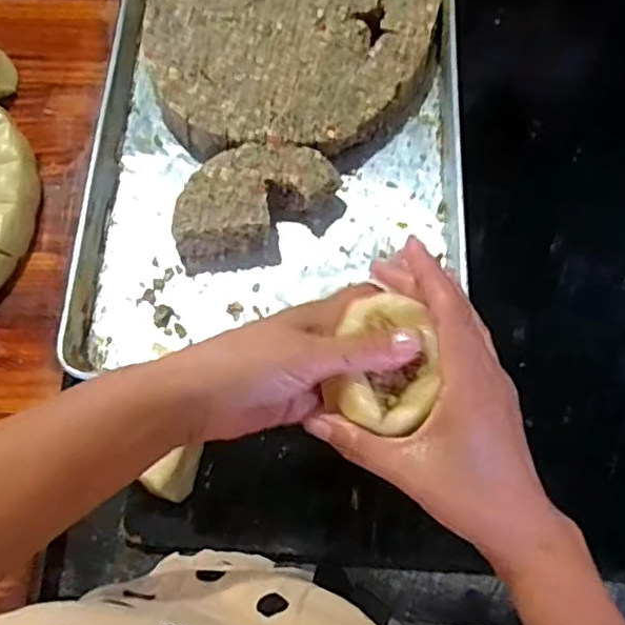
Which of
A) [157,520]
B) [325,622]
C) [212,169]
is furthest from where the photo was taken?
[212,169]

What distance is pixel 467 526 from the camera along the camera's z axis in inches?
12.32

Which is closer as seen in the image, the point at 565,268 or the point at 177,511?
the point at 177,511

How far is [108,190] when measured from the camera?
727mm

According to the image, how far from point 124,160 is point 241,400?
512mm

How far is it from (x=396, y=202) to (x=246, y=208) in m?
0.18

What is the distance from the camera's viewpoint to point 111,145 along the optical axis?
0.75m

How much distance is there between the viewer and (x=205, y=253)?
71.7 centimetres

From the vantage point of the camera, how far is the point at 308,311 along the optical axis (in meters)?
0.35

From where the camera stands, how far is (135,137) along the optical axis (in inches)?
30.38

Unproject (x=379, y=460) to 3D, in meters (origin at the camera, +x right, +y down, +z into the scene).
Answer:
(0.034, 0.074, 0.326)

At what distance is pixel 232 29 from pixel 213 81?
0.08 m

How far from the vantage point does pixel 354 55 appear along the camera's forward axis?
0.76 metres

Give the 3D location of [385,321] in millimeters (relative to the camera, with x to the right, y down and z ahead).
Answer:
(40, 5, 350)

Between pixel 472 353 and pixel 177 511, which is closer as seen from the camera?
pixel 472 353

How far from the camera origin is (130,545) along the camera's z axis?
636 mm

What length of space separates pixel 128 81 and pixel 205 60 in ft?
0.35

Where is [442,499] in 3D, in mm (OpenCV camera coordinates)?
(63, 90, 314)

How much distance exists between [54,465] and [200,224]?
1.346 ft

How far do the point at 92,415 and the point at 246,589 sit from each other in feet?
0.54

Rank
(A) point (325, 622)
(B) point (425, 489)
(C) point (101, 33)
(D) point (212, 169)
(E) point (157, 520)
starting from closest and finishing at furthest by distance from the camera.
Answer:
(B) point (425, 489)
(A) point (325, 622)
(E) point (157, 520)
(D) point (212, 169)
(C) point (101, 33)

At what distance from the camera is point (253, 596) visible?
39.1 centimetres

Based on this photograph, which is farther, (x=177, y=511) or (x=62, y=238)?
(x=62, y=238)
